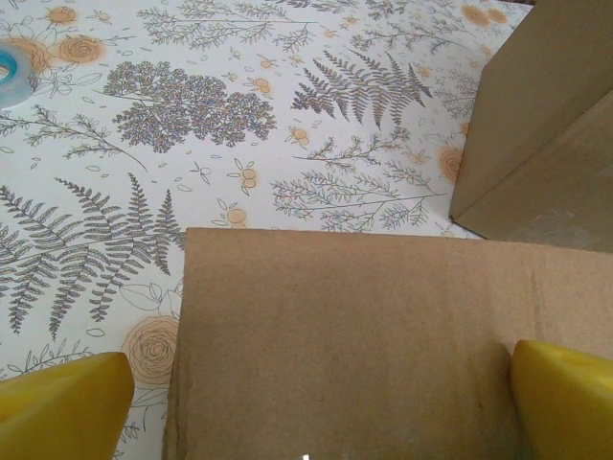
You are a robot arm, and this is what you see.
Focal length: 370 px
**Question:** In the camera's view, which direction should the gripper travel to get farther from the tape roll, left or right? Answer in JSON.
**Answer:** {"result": "right"}

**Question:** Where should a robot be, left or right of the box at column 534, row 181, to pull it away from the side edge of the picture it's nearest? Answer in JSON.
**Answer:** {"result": "left"}

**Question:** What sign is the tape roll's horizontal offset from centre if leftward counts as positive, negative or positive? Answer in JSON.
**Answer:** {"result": "positive"}

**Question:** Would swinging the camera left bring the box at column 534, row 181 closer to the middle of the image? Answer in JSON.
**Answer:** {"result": "no"}

